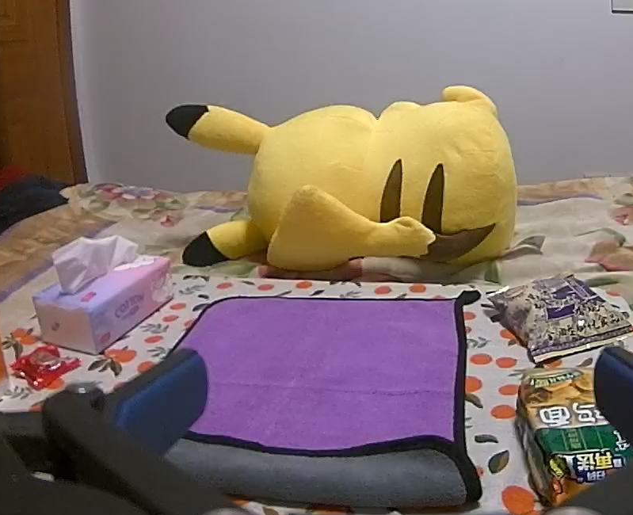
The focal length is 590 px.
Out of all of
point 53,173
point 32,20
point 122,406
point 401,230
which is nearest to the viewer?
point 122,406

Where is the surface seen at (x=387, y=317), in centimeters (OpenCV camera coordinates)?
(7.7, 6.5, 63.5)

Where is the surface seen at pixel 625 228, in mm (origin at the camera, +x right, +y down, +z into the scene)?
(498, -42, 858)

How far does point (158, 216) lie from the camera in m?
1.121

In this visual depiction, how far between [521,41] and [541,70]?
0.109 meters

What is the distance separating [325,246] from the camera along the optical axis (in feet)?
2.493

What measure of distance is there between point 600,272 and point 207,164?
1.590m

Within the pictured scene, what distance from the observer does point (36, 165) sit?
75.03 inches

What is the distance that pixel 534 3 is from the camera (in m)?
1.585

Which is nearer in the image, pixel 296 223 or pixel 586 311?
pixel 586 311

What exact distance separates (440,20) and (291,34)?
48.4 cm

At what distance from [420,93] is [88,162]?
4.296 ft

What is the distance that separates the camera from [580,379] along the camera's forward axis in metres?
0.406

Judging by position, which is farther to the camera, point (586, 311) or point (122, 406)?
point (586, 311)

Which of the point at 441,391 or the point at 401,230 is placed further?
the point at 401,230

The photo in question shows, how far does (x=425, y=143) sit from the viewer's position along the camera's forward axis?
2.530 feet

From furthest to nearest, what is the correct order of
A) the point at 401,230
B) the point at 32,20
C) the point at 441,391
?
the point at 32,20
the point at 401,230
the point at 441,391

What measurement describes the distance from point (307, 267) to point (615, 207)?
1.865 ft

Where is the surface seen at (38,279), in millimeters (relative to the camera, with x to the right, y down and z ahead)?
(-426, 38, 824)

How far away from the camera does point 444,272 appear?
0.802 metres

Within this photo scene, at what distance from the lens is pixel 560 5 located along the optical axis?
156.3 cm

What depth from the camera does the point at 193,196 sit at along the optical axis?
123.6cm

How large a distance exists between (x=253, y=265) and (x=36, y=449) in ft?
2.569
